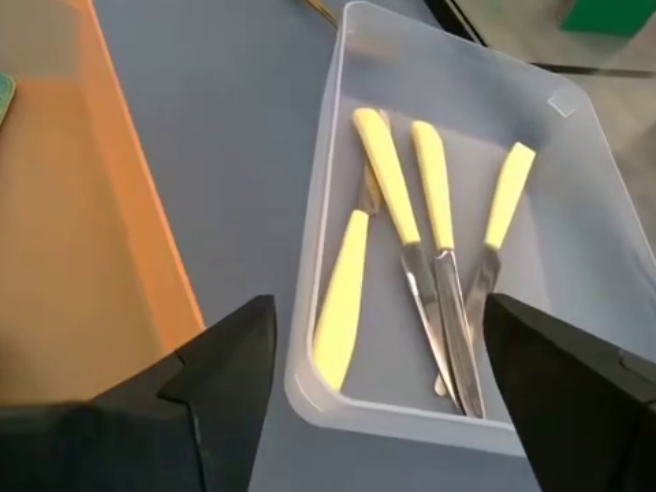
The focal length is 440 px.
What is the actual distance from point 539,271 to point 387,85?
0.551 ft

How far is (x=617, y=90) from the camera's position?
257.2cm

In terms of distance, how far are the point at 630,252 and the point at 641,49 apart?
3.71m

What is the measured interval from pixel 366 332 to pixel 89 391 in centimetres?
13.0

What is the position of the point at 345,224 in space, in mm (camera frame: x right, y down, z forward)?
(10, -13, 267)

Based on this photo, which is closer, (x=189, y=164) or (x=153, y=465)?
(x=153, y=465)

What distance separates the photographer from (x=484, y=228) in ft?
0.99

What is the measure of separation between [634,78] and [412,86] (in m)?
3.21

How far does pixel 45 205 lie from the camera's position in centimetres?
21.6

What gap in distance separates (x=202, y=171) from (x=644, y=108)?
122.39 inches

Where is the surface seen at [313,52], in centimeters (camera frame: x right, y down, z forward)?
(-1.1, -15.5, 35.5)

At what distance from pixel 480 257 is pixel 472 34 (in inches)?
10.00

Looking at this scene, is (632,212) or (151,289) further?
(632,212)

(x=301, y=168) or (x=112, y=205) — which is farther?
(x=301, y=168)

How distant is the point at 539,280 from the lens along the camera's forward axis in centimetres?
29.4

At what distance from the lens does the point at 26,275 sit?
19.7 centimetres

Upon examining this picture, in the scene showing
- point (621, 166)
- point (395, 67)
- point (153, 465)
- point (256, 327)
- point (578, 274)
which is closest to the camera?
point (153, 465)

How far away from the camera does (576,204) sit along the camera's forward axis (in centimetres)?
28.9

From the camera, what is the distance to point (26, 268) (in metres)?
0.20

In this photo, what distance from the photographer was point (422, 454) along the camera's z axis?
211mm

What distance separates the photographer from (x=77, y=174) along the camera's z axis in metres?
0.23

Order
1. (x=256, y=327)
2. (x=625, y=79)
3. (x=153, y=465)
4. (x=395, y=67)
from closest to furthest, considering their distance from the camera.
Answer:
(x=153, y=465) < (x=256, y=327) < (x=395, y=67) < (x=625, y=79)

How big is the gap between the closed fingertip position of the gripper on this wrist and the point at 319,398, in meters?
0.07

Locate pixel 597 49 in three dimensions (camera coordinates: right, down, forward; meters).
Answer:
(1.726, -1.253, 2.795)

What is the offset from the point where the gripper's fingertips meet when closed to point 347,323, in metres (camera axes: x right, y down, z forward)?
(-0.002, 0.021, 0.117)

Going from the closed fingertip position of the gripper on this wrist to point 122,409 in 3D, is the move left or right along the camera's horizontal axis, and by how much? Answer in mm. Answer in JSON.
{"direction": "left", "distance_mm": 37}

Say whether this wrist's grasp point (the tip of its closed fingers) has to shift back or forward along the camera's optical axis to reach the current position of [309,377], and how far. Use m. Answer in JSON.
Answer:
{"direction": "forward", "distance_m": 0.059}
